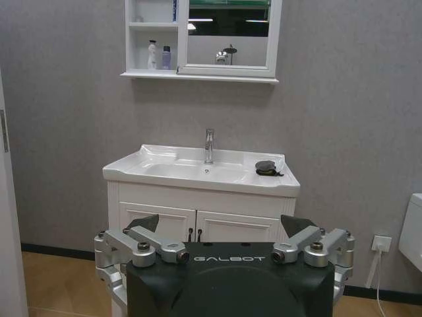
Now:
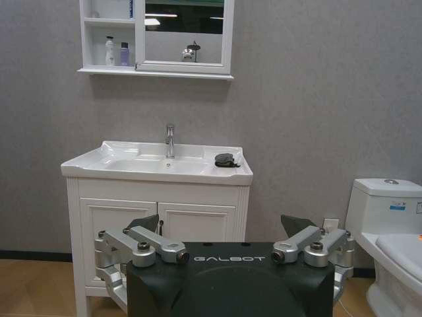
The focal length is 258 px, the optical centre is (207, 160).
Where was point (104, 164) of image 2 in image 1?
[143, 168]
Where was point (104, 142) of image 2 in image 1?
[143, 145]
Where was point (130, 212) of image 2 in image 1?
[167, 219]
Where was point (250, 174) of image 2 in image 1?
[297, 184]
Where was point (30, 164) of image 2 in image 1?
[73, 165]
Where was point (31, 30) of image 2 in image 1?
[80, 36]
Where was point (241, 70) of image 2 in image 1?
[286, 73]
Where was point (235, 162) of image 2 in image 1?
[277, 170]
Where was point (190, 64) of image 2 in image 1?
[232, 67]
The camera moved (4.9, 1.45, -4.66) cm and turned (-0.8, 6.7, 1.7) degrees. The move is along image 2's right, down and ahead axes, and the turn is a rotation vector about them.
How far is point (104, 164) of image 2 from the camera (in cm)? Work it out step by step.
In image 1: (143, 168)
Lens distortion: small
Without the rotation = (143, 168) rotated by (0.8, -6.7, -1.7) degrees = (110, 167)
Parallax in x = 110 − 104 = 6 px, too small to triangulate
Estimated depth ≈ 119.3 cm
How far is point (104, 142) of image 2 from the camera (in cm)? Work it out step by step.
In image 1: (143, 145)
Lens distortion: small
Without the rotation = (143, 145) rotated by (0.8, -6.7, -1.7) degrees = (109, 143)
Parallax in x = 109 − 104 = 5 px, too small to triangulate
Estimated depth ≈ 140.9 cm
